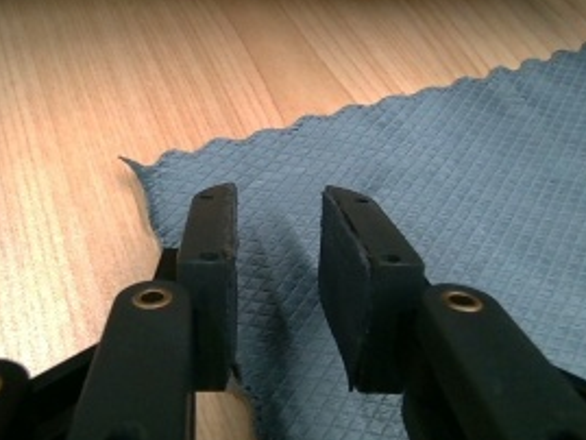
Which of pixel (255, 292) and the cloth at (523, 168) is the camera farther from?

The cloth at (523, 168)

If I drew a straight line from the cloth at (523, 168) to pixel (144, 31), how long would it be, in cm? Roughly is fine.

Approx. 12 centimeters

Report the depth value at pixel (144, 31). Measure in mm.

Approx. 144 millimeters

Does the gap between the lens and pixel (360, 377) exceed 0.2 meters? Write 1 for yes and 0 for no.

0

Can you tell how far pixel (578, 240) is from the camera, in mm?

Approx. 132 millimeters

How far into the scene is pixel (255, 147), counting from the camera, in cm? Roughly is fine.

Approx. 13 centimeters

